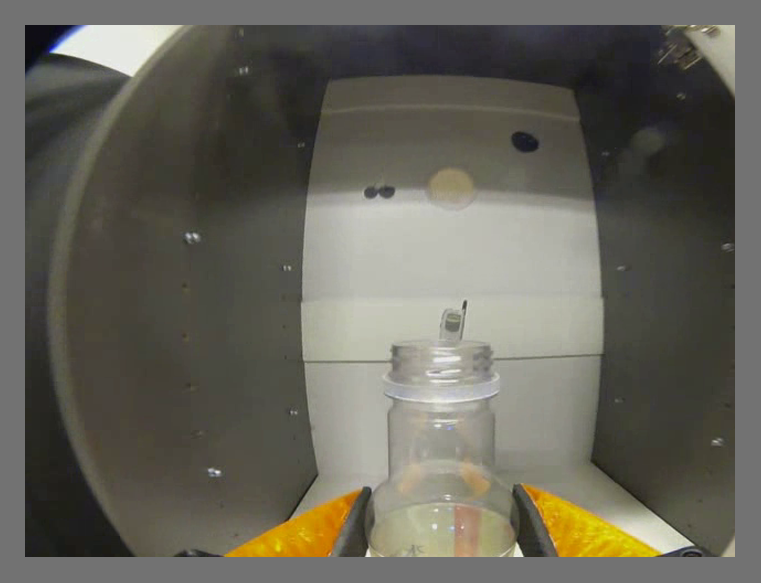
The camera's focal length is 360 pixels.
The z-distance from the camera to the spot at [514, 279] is 37 cm.
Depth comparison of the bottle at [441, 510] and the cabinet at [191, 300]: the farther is the cabinet.
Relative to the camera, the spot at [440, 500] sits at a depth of 10 cm.
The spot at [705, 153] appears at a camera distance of 16 cm.
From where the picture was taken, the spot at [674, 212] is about 21 cm away.
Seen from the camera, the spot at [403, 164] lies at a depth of 40 cm.
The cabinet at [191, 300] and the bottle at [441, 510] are 19 cm apart.
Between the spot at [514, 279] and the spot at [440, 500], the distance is 31 cm.
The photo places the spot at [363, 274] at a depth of 39 cm.
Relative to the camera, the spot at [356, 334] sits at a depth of 38 cm.
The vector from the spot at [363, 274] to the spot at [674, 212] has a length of 32 cm.
